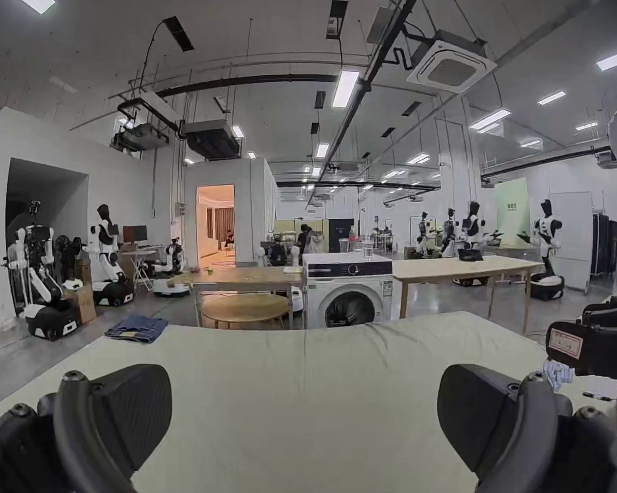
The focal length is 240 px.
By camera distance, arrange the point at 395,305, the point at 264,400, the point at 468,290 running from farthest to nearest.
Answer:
the point at 468,290
the point at 395,305
the point at 264,400

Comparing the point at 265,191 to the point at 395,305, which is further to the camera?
the point at 265,191

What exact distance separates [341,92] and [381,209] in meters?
5.333

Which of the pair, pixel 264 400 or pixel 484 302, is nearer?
pixel 264 400

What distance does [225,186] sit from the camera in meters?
6.281

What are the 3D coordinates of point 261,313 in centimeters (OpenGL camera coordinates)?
(-35.4, -51.1, -173.1)

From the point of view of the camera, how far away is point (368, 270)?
4.994ft

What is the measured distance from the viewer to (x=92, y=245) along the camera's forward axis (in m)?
2.600

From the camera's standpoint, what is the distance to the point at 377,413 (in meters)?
0.513

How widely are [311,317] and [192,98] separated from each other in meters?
6.811

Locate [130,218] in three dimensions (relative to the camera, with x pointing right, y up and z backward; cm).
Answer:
(-422.9, 68.9, -460.8)

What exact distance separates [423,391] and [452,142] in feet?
23.992

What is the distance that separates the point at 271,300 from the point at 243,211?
4704 mm

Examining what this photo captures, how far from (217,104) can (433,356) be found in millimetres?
8195

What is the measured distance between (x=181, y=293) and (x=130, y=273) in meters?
1.431

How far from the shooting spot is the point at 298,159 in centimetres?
863.8

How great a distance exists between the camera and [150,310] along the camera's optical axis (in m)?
2.750

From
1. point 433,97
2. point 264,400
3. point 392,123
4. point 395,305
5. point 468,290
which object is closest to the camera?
point 264,400

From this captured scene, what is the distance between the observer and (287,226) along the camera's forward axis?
789.2cm

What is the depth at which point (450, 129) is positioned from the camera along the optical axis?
223.73 inches

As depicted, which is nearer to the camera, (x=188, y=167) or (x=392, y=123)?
(x=188, y=167)

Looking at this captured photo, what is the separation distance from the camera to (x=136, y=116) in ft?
13.175

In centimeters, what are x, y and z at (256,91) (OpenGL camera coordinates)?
(-148.6, 453.5, -591.2)
